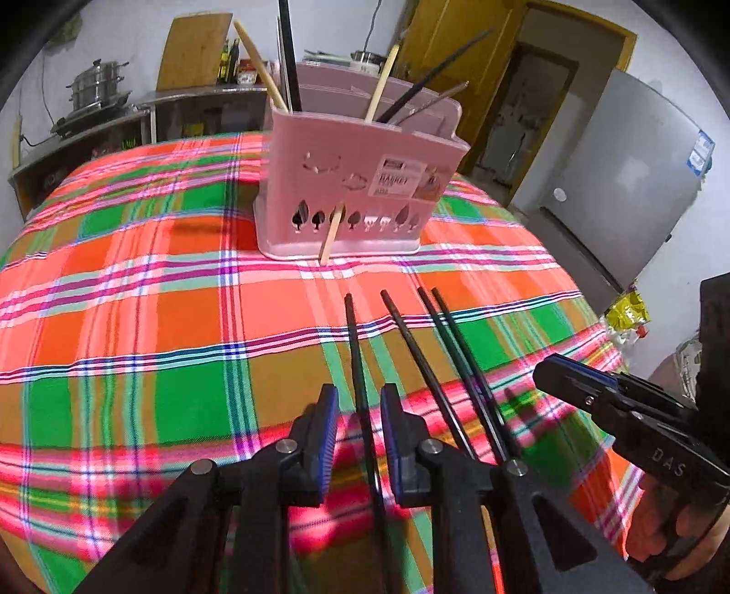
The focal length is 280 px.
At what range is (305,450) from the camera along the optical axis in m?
0.078

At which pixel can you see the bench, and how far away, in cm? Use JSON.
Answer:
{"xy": [137, 320], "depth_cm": 13.4}

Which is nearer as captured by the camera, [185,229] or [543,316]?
[185,229]

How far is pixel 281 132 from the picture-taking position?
0.129 m

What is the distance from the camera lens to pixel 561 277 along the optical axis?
0.303 m

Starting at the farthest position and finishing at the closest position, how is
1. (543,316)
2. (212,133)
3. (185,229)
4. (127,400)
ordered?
(212,133), (543,316), (185,229), (127,400)

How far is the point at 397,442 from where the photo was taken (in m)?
0.081

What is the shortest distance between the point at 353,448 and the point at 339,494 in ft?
0.083

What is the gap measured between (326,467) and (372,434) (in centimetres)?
6.2

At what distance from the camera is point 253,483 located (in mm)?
62

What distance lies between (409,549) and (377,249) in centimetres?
21.3

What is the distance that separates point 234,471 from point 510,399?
178mm

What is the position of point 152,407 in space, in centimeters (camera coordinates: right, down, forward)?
(-10.9, 4.6, 11.1)

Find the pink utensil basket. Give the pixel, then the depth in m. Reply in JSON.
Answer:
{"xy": [361, 183], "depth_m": 0.177}

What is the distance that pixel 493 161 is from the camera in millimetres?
2997

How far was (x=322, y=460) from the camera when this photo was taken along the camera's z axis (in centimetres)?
7.6

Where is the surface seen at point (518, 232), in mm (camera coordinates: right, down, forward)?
(224, -124, 345)

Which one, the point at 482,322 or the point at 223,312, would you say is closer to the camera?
the point at 223,312

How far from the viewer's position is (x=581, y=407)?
110mm
